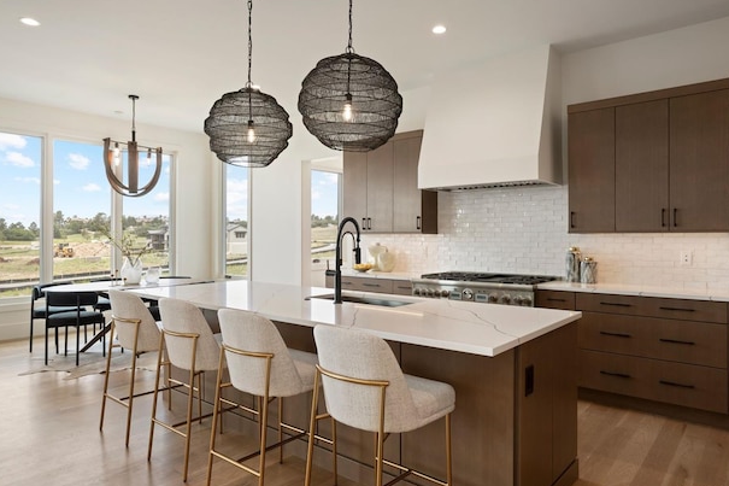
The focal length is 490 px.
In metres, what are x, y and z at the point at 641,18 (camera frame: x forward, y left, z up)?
(3.79, -2.13, 1.72)

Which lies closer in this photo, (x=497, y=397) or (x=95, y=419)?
(x=497, y=397)

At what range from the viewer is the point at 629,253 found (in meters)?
4.25

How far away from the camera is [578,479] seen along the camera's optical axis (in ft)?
8.66

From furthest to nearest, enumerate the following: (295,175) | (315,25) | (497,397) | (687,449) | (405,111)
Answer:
(295,175)
(405,111)
(315,25)
(687,449)
(497,397)

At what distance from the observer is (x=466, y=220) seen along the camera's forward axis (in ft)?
17.4

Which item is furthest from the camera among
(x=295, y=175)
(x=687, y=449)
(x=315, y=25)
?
(x=295, y=175)

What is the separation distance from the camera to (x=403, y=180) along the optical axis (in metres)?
5.45

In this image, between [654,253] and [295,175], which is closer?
[654,253]

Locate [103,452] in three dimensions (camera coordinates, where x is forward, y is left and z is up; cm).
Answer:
(297, 158, -126)

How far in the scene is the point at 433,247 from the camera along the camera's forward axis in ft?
18.4

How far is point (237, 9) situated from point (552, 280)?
3439mm

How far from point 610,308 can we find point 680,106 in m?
1.61

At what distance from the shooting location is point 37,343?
19.6 feet

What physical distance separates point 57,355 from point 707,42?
6.82m

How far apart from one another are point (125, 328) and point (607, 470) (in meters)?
3.07

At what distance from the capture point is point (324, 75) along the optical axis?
8.21ft

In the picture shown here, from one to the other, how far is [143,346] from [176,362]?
49cm

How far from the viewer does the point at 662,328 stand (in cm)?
357

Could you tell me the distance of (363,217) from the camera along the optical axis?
5832mm

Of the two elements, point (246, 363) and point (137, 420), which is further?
point (137, 420)

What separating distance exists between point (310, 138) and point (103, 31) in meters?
3.12

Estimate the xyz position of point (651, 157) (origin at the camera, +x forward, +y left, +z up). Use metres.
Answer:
(3.86, -2.25, 0.67)
